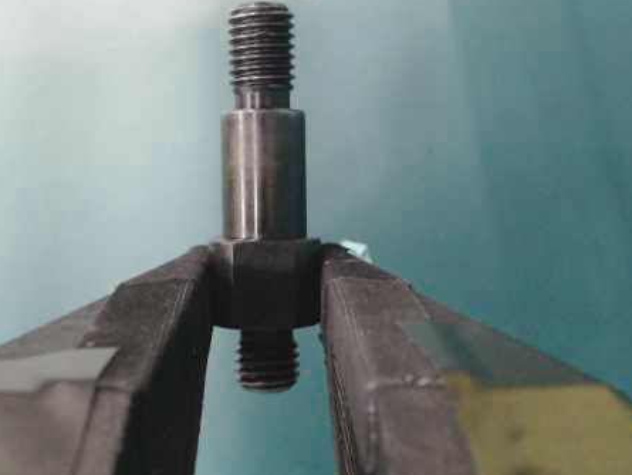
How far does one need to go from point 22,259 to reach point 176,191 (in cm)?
4.0

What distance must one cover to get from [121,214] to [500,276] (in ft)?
0.289

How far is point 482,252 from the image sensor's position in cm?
20.9

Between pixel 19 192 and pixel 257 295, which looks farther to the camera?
pixel 19 192

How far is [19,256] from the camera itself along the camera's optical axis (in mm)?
215

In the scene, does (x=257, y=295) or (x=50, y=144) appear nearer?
(x=257, y=295)

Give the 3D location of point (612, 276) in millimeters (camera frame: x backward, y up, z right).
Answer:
(-207, -9, 66)

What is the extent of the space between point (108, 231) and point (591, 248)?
11.0cm

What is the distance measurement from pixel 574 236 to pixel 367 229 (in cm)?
4.6

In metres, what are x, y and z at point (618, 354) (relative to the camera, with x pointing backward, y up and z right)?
(-0.205, -0.026, 0.066)

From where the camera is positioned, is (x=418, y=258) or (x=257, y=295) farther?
(x=418, y=258)

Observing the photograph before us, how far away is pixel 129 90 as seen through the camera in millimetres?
218

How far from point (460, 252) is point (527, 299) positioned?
0.059 ft

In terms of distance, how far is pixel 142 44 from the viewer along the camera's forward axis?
0.220 meters

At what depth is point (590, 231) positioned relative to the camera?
20.7 cm

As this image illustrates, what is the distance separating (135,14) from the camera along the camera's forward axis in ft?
0.729

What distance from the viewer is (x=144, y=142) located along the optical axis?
21.6cm

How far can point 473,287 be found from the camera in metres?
0.209

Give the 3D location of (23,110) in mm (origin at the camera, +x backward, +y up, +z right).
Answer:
(-220, 31, -70)

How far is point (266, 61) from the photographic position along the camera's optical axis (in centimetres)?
14.9

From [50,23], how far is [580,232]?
5.30 inches
